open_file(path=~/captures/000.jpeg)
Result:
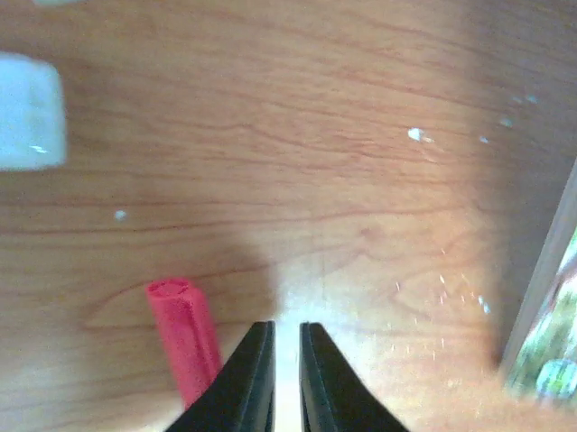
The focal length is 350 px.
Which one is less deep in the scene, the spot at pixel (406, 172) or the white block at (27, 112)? the white block at (27, 112)
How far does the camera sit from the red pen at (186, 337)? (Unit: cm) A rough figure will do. 9 cm
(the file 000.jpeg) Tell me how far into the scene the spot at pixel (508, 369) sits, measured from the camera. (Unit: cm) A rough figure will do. 14 cm
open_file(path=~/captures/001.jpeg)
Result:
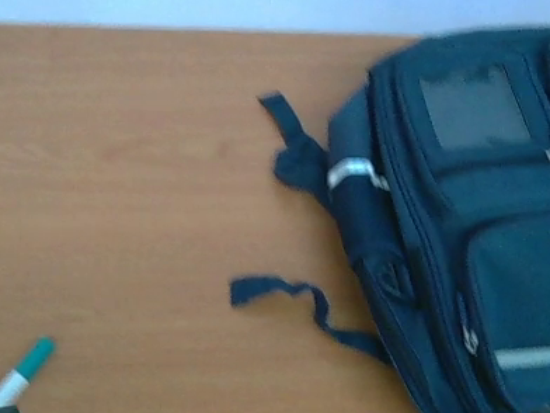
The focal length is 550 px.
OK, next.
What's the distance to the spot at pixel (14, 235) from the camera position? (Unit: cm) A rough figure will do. 45 cm
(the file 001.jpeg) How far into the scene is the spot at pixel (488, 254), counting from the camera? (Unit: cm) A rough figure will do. 38 cm
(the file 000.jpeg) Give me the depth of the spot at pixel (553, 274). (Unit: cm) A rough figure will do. 13 cm
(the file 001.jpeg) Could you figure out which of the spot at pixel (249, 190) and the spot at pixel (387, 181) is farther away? the spot at pixel (249, 190)
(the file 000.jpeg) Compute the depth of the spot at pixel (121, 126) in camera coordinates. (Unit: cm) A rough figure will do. 9 cm
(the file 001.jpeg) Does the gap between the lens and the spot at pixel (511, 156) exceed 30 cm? yes
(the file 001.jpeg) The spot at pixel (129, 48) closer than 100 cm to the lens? yes
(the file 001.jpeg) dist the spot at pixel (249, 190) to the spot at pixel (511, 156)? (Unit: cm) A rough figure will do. 22 cm
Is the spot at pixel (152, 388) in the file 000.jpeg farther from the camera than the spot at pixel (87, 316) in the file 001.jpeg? no
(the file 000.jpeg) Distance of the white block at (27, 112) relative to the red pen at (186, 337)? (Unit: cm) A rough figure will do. 6 cm
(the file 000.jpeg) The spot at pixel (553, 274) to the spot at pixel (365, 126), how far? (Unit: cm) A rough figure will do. 9 cm
